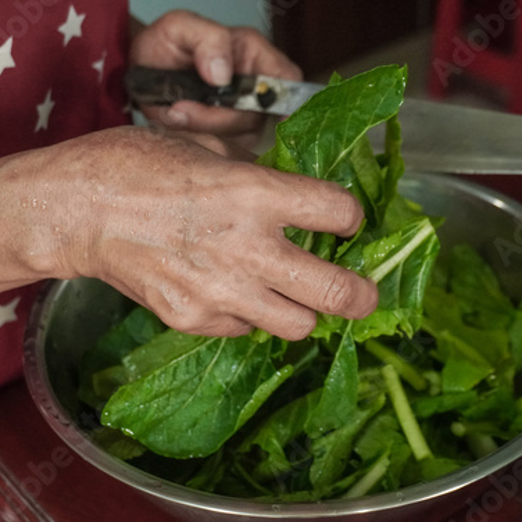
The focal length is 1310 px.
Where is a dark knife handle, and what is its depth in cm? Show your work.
Pixel: (181, 88)
Edges: (125, 83), (250, 92)
Apparent span = √((250 − 125)² + (92 − 83)²) = 125 px
Actual span ≈ 9.5 cm
Distance = focal length × actual span / apparent span = 1310 × 9.5 / 125 = 99.6 cm
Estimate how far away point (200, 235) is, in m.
0.739
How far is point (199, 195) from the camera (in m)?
0.736
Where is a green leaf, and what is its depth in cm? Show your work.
Pixel: (196, 396)
Edges: (107, 425), (289, 368)
Apparent span = √((289 − 107)² + (425 − 368)²) = 191 px
Actual span ≈ 12.0 cm
Distance = focal length × actual span / apparent span = 1310 × 12.0 / 191 = 82.3 cm
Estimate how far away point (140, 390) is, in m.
0.822
